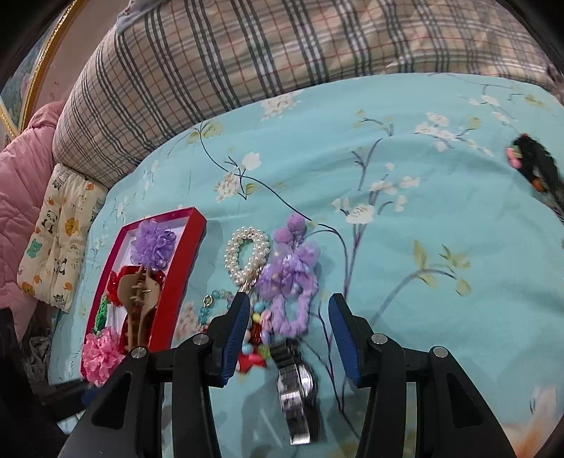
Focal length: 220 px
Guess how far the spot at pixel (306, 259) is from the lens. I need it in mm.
161
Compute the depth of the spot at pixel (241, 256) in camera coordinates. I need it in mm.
225
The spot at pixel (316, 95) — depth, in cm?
26.3
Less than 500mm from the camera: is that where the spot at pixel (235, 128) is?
yes
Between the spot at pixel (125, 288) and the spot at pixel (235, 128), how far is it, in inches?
10.5
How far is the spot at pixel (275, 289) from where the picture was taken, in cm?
17.0
